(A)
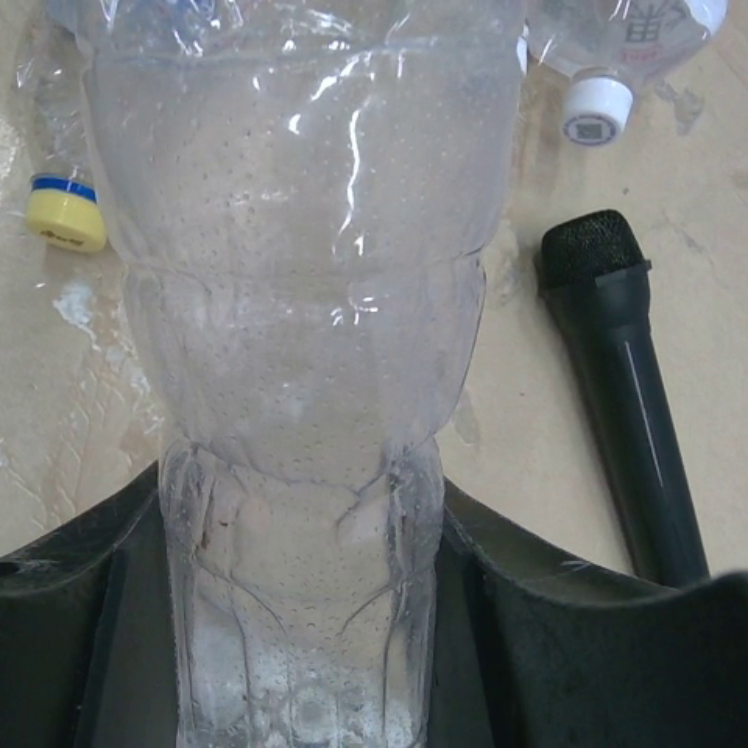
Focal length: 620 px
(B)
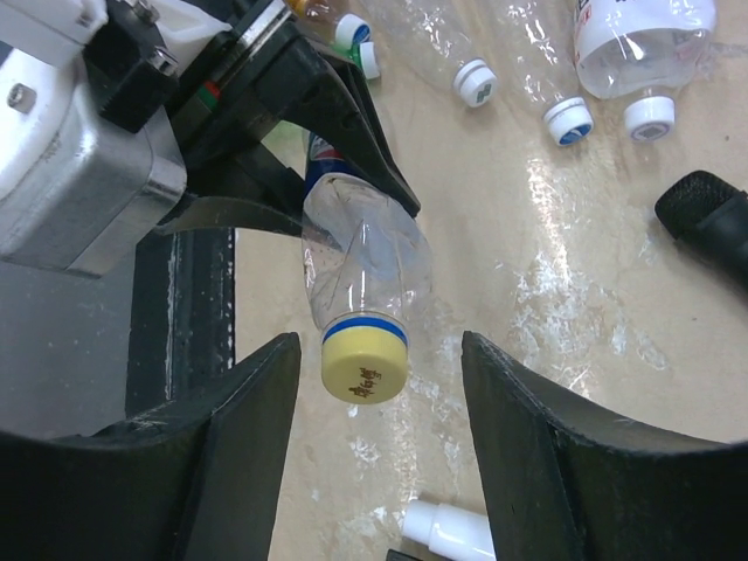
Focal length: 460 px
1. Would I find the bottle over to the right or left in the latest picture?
right
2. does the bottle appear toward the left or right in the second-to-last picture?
right
